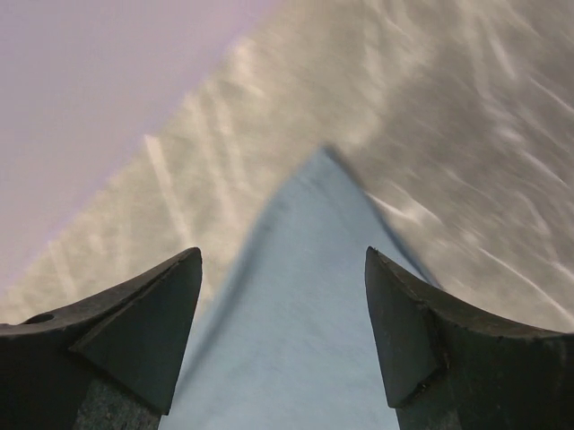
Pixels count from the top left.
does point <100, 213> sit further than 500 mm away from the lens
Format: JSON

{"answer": false}

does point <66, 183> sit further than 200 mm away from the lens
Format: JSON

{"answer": true}

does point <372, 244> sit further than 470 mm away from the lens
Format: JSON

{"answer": false}

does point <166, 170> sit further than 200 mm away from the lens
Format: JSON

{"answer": true}

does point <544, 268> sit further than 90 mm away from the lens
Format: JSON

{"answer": true}

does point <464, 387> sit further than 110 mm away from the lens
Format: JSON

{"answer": false}

